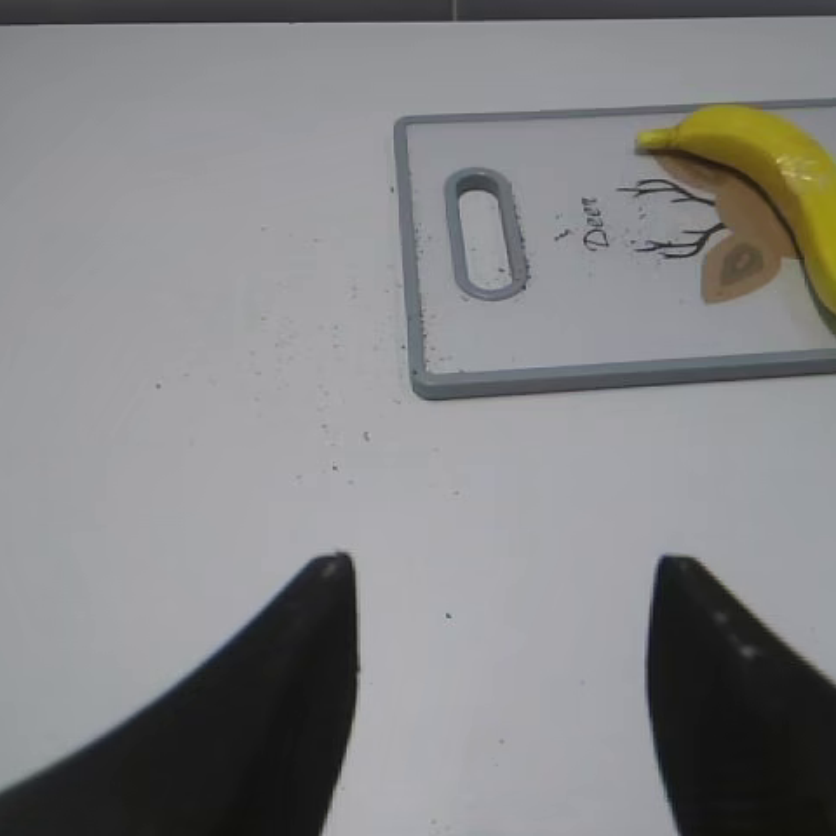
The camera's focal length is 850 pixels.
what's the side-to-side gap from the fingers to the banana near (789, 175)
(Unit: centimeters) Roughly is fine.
right by 16 cm
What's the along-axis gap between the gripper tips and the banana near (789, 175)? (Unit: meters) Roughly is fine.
around 0.38 m
